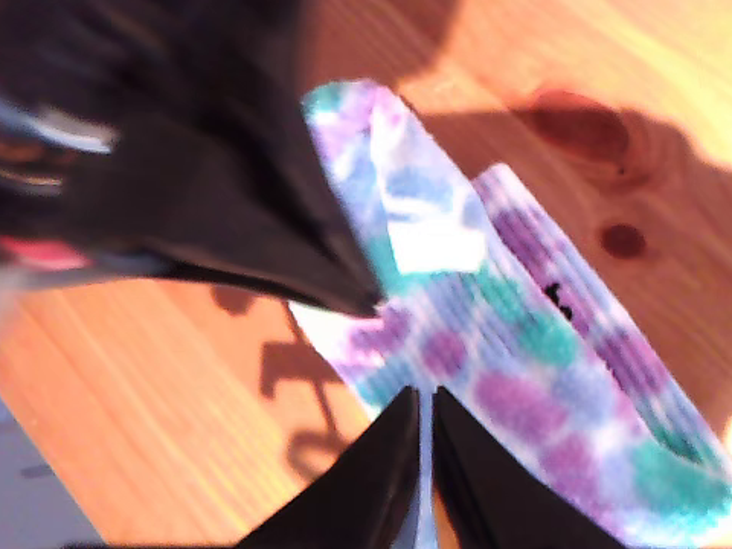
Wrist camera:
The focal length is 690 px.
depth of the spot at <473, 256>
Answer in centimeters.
21.4 centimeters
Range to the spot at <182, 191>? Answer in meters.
0.129 meters
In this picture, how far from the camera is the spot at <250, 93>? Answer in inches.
5.8 inches
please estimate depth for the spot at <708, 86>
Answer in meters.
0.214 meters
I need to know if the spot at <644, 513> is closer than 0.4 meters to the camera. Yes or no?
yes
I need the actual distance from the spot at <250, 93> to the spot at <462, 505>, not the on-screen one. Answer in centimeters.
9.5 centimeters
